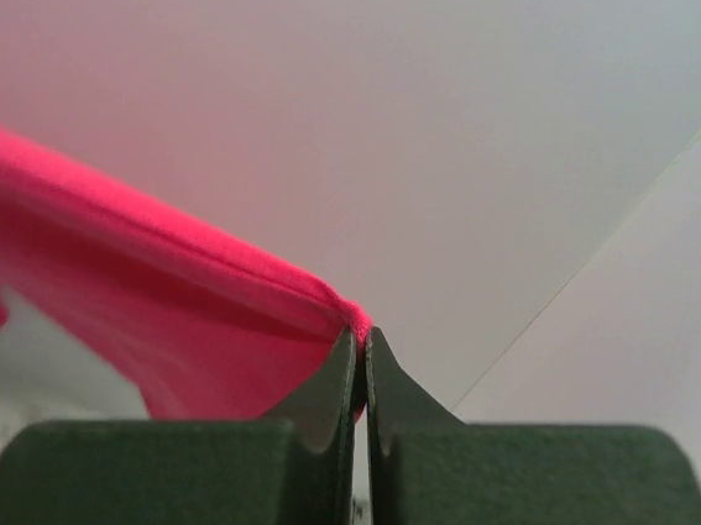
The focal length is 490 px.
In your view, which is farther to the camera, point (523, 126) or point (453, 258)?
point (453, 258)

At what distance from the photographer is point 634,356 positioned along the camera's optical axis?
1.258 feet

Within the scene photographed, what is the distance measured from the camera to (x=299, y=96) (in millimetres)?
444

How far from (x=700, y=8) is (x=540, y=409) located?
0.368m

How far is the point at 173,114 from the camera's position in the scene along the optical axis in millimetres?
460

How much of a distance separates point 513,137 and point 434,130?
73mm

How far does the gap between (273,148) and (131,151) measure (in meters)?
0.140

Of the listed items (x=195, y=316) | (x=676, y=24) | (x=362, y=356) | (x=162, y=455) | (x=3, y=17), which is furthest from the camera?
(x=3, y=17)

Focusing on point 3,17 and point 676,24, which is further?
point 3,17

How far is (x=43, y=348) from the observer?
0.611 m

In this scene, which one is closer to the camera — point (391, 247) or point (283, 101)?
point (283, 101)

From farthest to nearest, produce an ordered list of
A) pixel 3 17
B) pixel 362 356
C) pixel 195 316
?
pixel 3 17
pixel 195 316
pixel 362 356

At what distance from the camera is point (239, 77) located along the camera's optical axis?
44.0 cm

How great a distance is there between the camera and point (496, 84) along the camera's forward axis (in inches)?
16.68

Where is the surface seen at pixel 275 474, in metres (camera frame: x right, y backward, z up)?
(-0.005, -0.034, -0.015)

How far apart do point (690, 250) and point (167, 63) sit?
47.0 centimetres

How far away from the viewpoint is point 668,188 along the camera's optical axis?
0.427m

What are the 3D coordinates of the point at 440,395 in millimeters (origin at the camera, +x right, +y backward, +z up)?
(115, -608, -169)

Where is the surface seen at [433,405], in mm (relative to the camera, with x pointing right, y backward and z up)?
(15, -87, -26)

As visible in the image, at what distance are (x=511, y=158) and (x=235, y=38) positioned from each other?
269 millimetres

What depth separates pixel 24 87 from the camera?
45.6cm

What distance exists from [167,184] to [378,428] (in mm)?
470

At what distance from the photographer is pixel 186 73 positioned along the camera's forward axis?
0.442 metres
